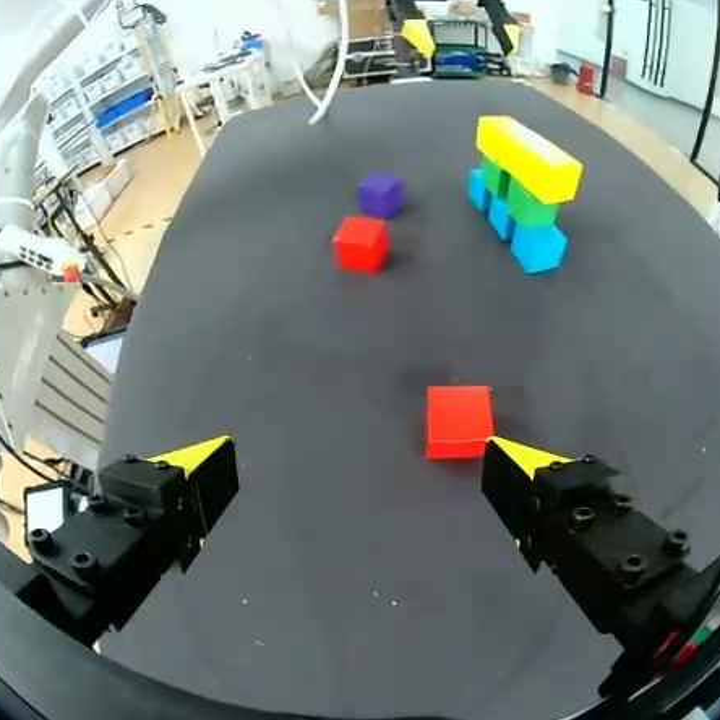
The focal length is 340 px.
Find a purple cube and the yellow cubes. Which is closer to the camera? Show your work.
Purple cube: at (378, 195), depth ~ 27.7 cm
Yellow cubes: at (526, 154), depth ~ 19.7 cm
Compare the depths: 19.7 < 27.7
Closer: yellow cubes
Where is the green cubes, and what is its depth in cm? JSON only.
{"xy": [529, 201], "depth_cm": 21.3}
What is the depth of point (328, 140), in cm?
42.3
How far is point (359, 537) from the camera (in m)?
0.146
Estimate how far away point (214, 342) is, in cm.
23.0
